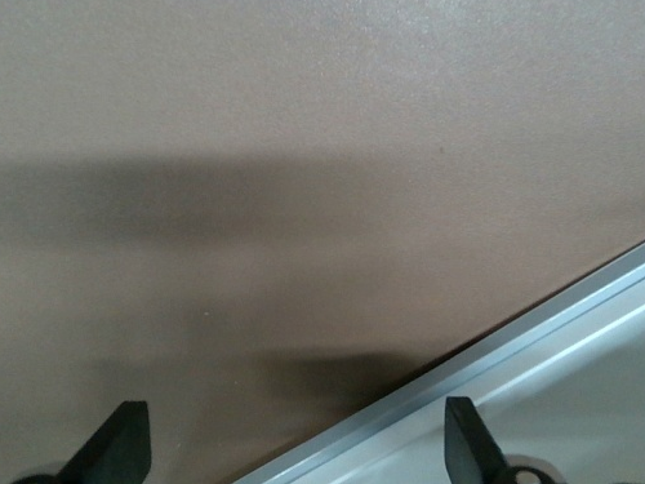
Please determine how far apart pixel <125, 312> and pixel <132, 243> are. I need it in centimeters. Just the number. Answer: 3
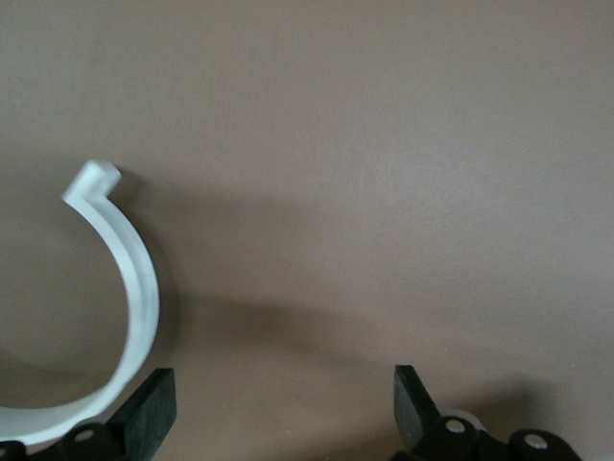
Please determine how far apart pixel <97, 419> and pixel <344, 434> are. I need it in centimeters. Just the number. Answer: 15
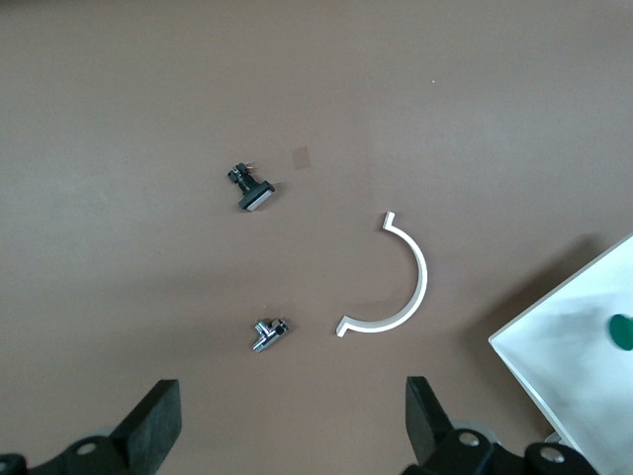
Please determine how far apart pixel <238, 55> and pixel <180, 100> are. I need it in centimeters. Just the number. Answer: 10
